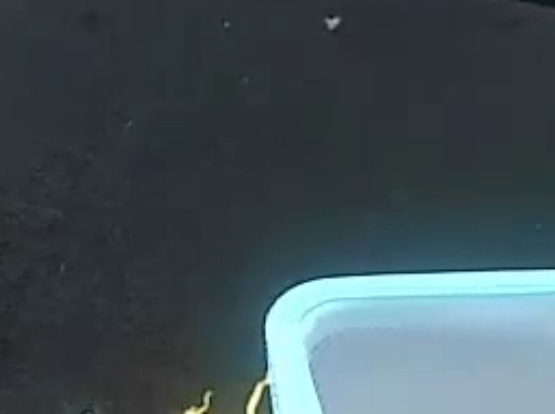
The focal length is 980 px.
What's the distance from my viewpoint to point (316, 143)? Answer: 357mm
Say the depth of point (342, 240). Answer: 319mm
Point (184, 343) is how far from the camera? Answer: 274mm
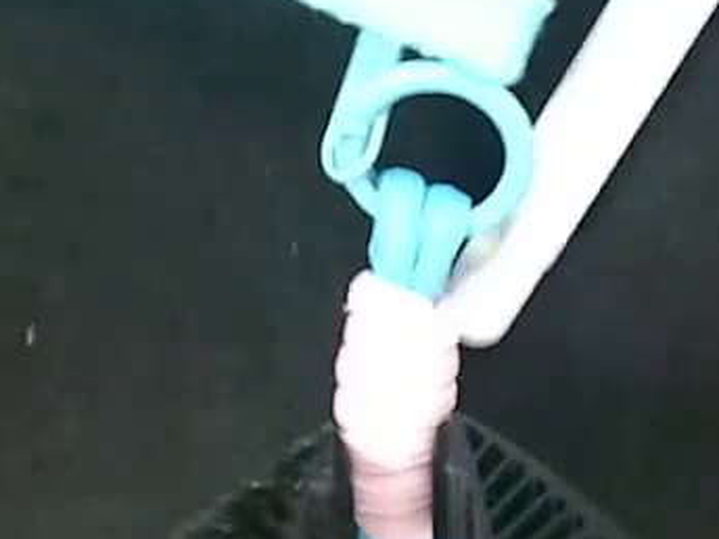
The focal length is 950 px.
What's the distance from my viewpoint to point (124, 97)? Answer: 139mm
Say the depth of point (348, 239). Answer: 143mm
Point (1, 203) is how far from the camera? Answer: 145mm
